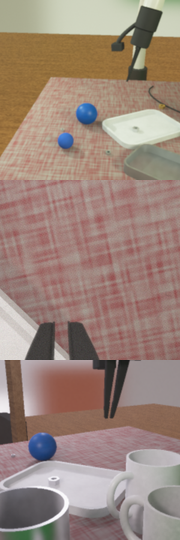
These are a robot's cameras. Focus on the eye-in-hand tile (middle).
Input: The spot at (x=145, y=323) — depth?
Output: Around 22 centimetres
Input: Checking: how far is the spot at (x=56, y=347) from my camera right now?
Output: Around 20 centimetres
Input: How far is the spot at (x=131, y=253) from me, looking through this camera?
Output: Around 21 centimetres
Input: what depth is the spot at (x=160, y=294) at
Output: Around 22 centimetres
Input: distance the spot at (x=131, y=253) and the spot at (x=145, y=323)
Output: Around 7 centimetres
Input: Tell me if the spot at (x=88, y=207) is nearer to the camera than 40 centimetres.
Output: Yes
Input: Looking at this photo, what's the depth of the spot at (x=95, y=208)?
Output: Around 20 centimetres
